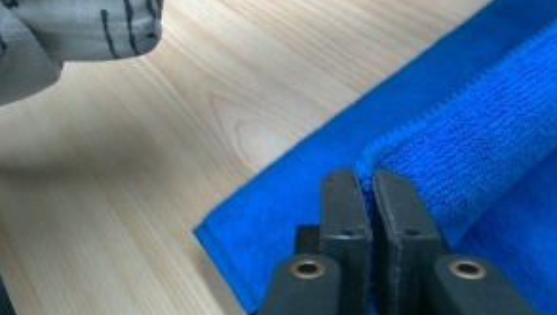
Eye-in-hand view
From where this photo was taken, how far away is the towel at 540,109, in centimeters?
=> 13.4 centimeters.
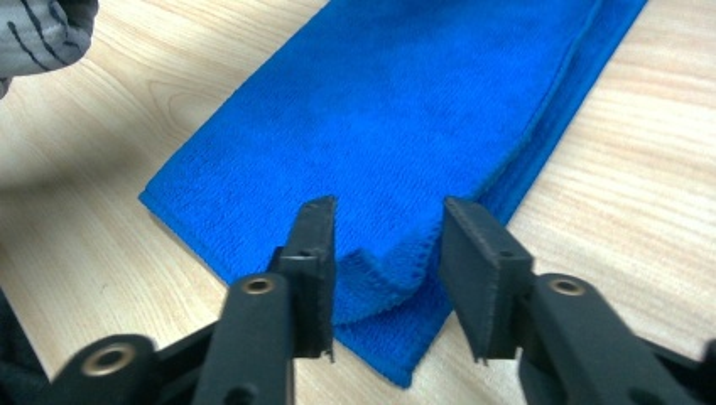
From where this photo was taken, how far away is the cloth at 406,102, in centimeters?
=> 17.3 centimeters.
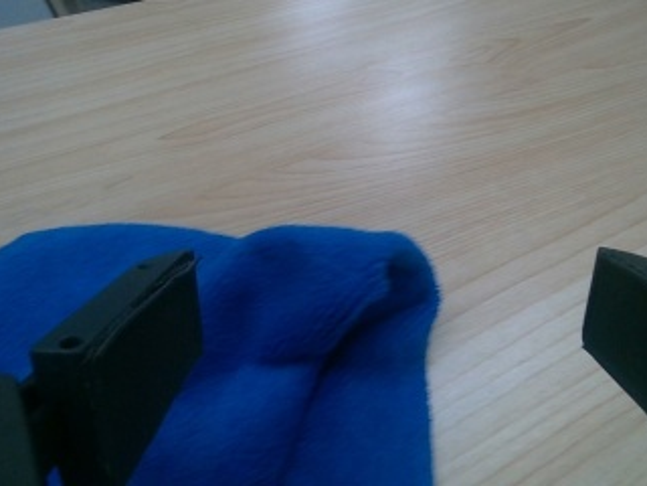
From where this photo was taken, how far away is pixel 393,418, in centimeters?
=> 14.5 centimeters.
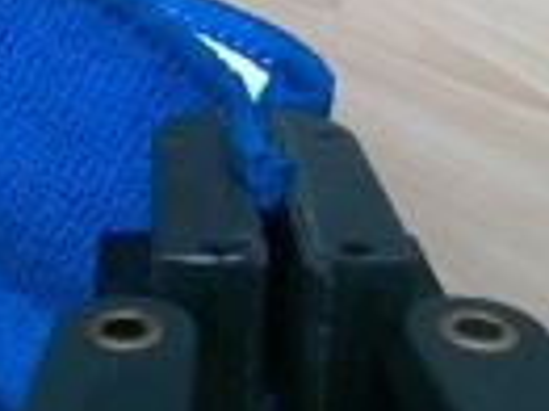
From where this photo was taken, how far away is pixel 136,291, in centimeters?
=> 8.4 centimeters.
